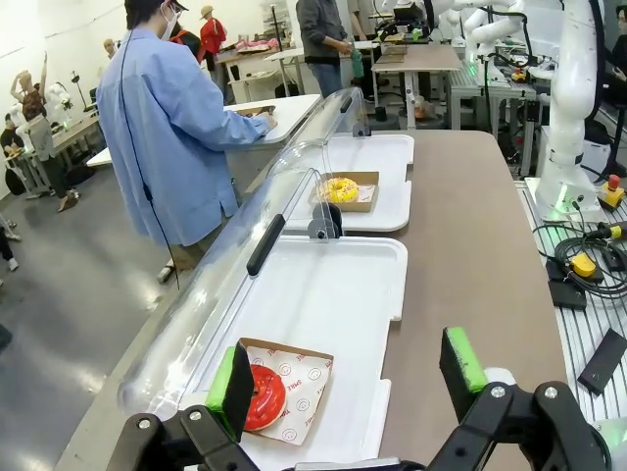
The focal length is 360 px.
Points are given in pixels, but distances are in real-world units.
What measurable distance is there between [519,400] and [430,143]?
1147mm

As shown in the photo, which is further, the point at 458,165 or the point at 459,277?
the point at 458,165

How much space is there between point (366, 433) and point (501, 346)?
25.0 centimetres

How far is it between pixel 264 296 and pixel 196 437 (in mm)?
495

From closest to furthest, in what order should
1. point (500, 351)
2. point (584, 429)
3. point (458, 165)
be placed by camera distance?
1. point (584, 429)
2. point (500, 351)
3. point (458, 165)

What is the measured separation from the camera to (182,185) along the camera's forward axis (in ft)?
3.05

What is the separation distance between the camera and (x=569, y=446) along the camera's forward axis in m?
0.07

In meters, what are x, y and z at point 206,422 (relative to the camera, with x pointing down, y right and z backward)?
(0.052, -0.029, -0.092)

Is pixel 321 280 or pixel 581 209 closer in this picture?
pixel 321 280

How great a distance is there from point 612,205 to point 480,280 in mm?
994

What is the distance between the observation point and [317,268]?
24.78 inches

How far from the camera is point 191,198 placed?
3.147ft

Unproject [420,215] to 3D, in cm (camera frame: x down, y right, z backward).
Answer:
(-6.2, 25.7, -76.7)

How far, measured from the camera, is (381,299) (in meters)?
0.56

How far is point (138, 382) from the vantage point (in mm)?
329

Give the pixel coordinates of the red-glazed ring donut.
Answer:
(265, 397)

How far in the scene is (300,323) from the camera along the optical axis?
0.53 metres

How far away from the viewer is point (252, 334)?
516 millimetres
